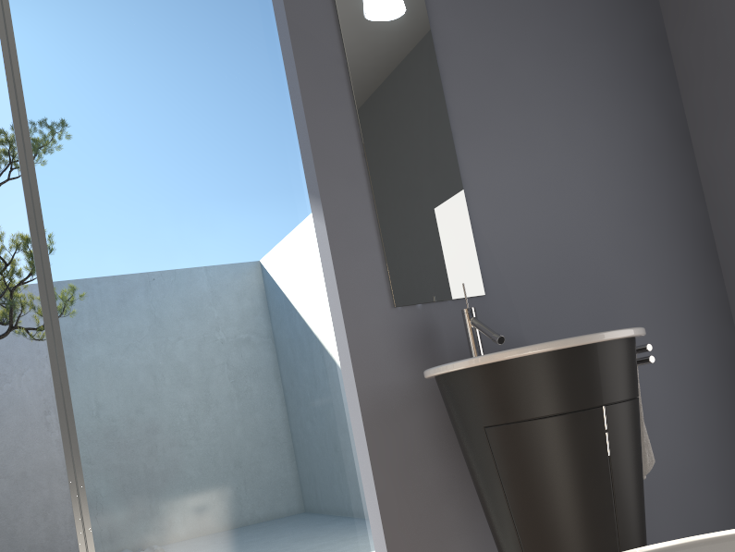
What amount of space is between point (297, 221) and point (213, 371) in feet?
1.94

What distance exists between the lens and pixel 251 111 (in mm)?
2825

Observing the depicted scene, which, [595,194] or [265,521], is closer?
[265,521]

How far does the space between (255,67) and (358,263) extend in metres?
0.77

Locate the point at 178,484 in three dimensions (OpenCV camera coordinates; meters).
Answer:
(-0.58, 0.63, 2.44)

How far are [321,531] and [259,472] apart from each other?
0.28 metres

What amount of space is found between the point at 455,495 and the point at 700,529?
1044 millimetres

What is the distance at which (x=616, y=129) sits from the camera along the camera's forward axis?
329 cm

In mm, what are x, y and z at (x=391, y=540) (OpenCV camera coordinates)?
(77, 839, 2542)

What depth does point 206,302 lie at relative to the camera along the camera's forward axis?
261 cm

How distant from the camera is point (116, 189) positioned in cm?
258

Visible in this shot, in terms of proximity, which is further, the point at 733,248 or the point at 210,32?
the point at 733,248

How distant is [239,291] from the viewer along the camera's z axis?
266 centimetres

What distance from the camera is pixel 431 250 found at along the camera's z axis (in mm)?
2828

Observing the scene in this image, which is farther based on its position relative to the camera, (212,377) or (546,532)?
(212,377)

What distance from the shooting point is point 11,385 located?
25.2 ft

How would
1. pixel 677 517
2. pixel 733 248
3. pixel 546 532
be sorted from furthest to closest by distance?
pixel 733 248, pixel 677 517, pixel 546 532

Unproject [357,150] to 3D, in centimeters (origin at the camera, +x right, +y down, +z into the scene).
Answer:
(-4, -42, 282)

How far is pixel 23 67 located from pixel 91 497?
4.37ft

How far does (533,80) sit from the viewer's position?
3184mm

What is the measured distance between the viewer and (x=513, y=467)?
2168 mm

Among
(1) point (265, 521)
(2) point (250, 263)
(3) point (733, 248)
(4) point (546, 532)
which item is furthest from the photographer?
(3) point (733, 248)

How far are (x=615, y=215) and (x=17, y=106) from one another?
7.05ft
